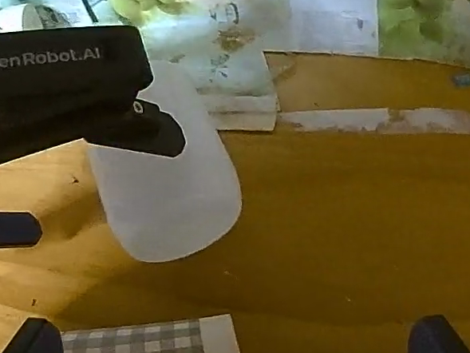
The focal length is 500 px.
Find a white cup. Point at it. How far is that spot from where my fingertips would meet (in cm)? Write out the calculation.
Where the fingertips would meet: at (241, 323), depth ≈ 12.9 cm
White cup: at (165, 205), depth ≈ 20.7 cm
Ahead = object depth − fingertip depth = 20.7 − 12.9 = 7.8 cm
Right of the fingertips ≈ -3.2 cm
Down from the fingertips ≈ -2.9 cm
Distance = √(ahead² + right² + down²) = √(7.8² + (-3.2)² + (-2.9)²) = 8.9 cm
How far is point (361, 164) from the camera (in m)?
0.25
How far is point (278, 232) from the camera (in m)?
0.24
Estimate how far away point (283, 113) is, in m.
0.28
